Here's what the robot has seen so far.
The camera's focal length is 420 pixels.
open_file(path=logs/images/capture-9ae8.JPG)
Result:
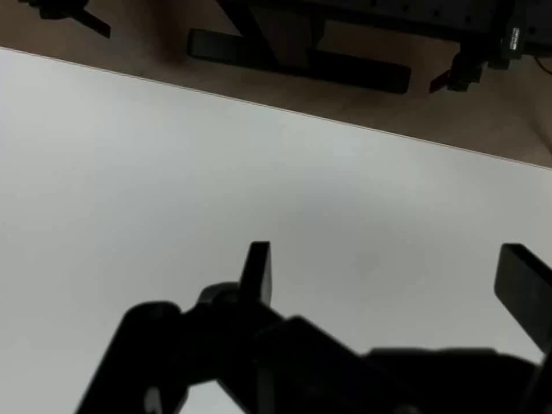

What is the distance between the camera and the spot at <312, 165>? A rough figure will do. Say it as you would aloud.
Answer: eighteen inches
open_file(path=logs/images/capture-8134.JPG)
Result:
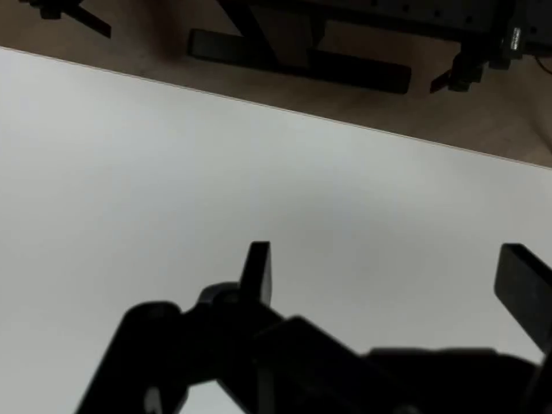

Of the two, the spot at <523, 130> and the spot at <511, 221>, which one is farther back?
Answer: the spot at <523, 130>
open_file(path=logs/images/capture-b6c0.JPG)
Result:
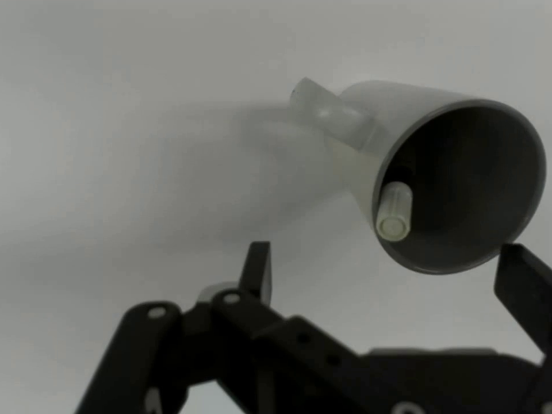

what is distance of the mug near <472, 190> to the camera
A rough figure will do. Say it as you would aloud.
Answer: nine inches
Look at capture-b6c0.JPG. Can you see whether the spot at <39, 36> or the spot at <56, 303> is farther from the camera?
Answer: the spot at <56, 303>
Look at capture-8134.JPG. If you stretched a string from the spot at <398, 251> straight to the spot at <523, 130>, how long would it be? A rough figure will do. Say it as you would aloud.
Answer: forty-two inches
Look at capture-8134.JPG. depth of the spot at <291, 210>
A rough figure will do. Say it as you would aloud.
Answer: nineteen inches
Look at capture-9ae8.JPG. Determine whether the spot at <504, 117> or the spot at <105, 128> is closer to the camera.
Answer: the spot at <105, 128>
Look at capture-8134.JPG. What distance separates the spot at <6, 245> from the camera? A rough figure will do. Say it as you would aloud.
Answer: twenty inches
